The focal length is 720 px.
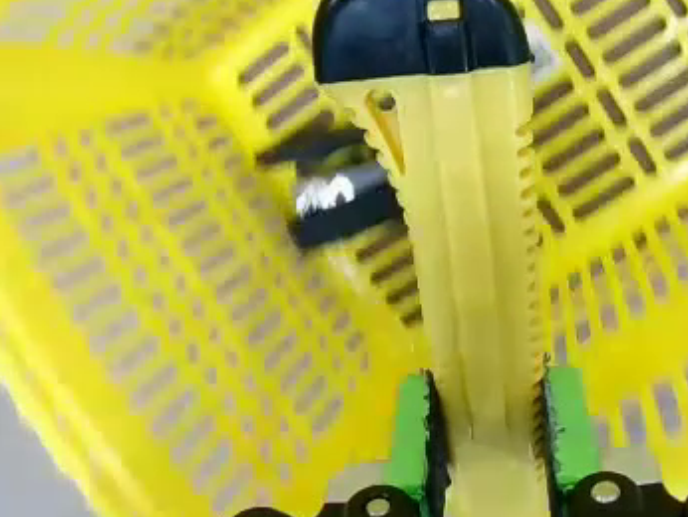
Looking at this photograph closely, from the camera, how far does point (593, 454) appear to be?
11.0 cm

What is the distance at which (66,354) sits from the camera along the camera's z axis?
0.779 feet

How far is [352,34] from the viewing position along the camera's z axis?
11.0 cm

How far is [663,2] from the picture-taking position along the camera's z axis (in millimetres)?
297

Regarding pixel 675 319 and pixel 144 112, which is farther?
pixel 144 112

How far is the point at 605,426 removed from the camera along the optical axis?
0.221m

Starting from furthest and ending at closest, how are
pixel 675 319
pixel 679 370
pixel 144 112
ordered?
pixel 144 112 → pixel 675 319 → pixel 679 370

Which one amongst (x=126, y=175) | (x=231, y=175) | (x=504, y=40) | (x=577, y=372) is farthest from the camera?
(x=231, y=175)

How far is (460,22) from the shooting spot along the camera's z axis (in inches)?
4.11

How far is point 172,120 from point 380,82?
0.799 feet

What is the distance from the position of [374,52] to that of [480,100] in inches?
0.72

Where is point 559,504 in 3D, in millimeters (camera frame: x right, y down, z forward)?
(33, 40, 106)

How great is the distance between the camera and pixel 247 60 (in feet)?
1.191

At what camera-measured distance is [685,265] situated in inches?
10.45

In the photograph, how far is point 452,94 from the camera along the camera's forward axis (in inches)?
4.32

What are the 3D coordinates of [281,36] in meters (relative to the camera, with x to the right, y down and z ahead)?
(-0.034, -0.112, 0.355)

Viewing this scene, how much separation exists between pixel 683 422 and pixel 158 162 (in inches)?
9.43

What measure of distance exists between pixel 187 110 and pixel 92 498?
0.641ft

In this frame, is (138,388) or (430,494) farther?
(138,388)

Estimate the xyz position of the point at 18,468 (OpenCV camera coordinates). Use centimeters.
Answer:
(-26.6, 17.2, 53.0)

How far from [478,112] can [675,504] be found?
6.9 centimetres

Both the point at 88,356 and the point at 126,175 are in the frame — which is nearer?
the point at 88,356
